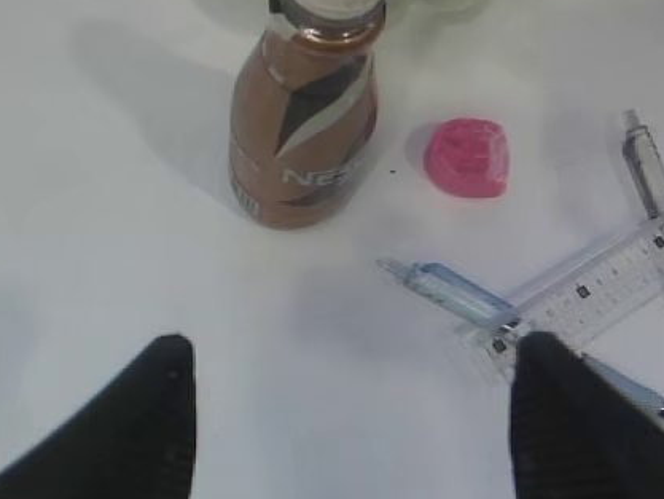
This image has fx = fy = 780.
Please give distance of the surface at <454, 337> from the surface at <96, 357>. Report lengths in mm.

155

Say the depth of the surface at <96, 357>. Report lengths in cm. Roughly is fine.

33

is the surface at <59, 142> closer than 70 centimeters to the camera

yes

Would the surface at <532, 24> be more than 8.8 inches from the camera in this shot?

yes

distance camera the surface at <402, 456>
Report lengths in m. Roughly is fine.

0.34

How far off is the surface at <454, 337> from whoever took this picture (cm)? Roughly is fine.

36

